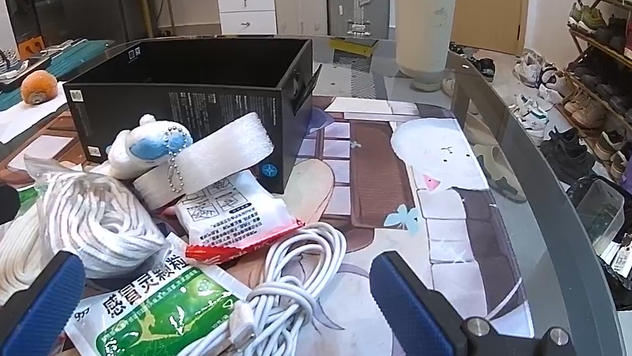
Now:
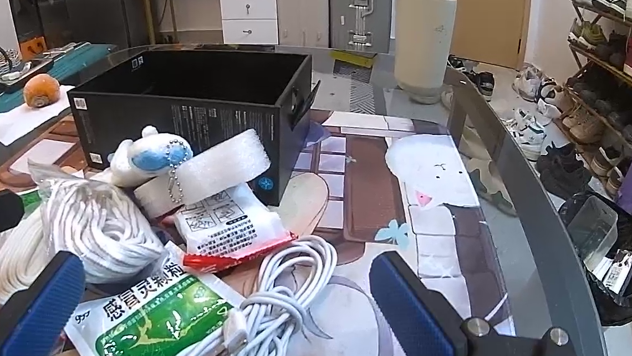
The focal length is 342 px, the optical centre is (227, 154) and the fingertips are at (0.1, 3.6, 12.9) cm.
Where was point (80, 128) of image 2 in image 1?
[77, 120]
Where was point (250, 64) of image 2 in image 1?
[250, 48]
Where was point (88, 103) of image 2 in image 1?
[84, 95]
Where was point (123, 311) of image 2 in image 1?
[124, 307]
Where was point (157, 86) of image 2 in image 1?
[155, 77]
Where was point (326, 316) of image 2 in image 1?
[336, 306]
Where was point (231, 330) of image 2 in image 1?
[237, 324]
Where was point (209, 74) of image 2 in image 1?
[208, 61]
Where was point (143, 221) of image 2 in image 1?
[143, 213]
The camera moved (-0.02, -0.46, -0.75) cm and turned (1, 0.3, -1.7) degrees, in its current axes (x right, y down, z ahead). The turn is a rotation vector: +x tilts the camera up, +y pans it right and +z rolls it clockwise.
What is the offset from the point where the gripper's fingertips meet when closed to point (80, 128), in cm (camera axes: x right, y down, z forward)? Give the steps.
In image 1: (77, 120)
Lens distortion: small
Without the rotation = (77, 120) rotated by (-1, -0.3, 1.7) degrees = (76, 121)
Shift in y = 121 - 128 = -7 px, too small to triangulate
Estimated depth ≈ 27.1 cm
Right of the camera ≈ -12.5 cm
Down from the camera ≈ -2.2 cm
From the fingertips = (right, down, depth) - fingertips = (-12.5, -2.2, 27.1) - (0.1, 3.6, 12.9) = (-12.6, -5.8, 14.2) cm
If I closed now, would that point be between the fingertips? no
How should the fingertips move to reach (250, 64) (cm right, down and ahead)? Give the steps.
In image 1: (250, 48)
Lens distortion: small
Without the rotation = (250, 48) rotated by (-1, -0.3, 1.7) degrees = (251, 55)
Shift in y = 55 - 64 = -9 px, too small to triangulate
Estimated depth ≈ 30.7 cm
Right of the camera ≈ 2.2 cm
Down from the camera ≈ -8.3 cm
From the fingertips = (right, down, depth) - fingertips = (2.2, -8.3, 30.7) - (0.1, 3.6, 12.9) = (2.1, -11.9, 17.8) cm
If I closed now, would that point be between the fingertips? no
